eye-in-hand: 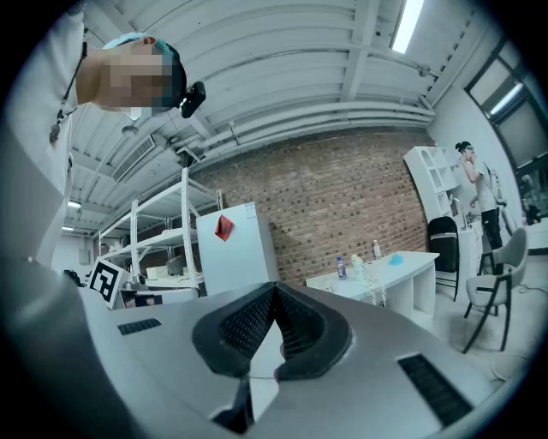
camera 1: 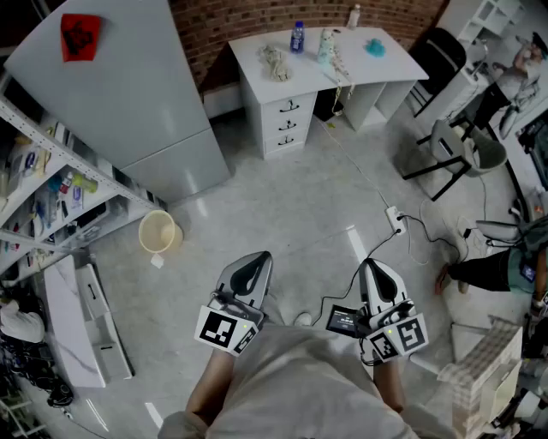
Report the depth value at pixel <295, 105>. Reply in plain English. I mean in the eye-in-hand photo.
The depth is 1.44 metres.
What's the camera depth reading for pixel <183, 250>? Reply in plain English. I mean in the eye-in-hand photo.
1.56 metres, roughly.
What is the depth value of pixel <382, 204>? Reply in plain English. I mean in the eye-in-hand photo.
1.30 metres, roughly.
